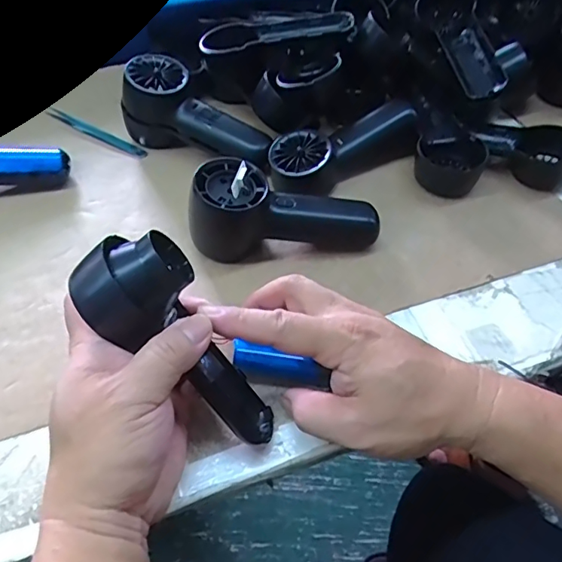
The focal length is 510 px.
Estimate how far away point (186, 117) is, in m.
0.458
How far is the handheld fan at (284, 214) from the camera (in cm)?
40.9
